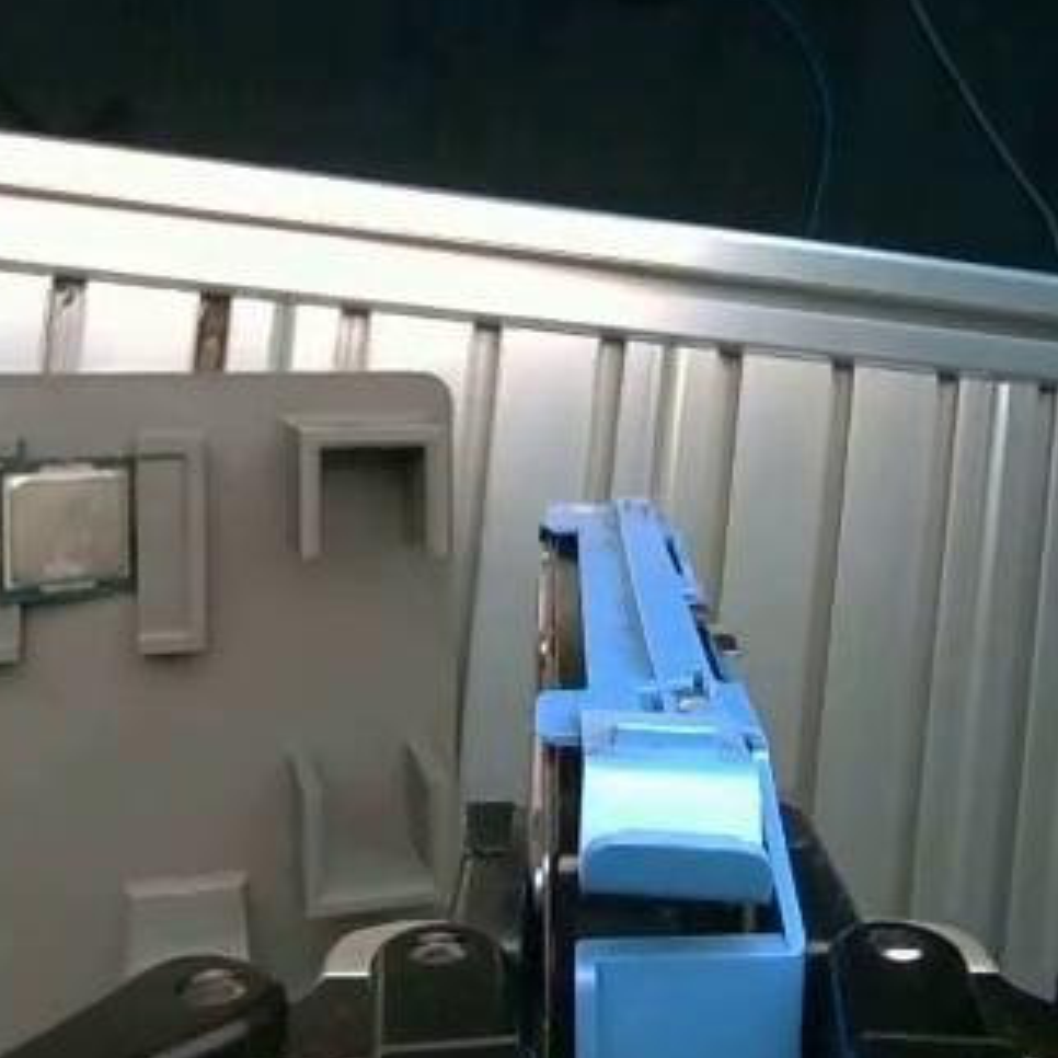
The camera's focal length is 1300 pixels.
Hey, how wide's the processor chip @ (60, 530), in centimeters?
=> 3.2 centimeters or so.
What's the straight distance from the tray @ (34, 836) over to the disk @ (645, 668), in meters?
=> Estimated: 0.270 meters.
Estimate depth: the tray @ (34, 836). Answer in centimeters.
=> I'd say 34.9 centimeters.
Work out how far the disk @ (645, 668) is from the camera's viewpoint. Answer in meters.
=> Roughly 0.151 meters from the viewpoint.
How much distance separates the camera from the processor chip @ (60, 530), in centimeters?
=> Maybe 34.4 centimeters.
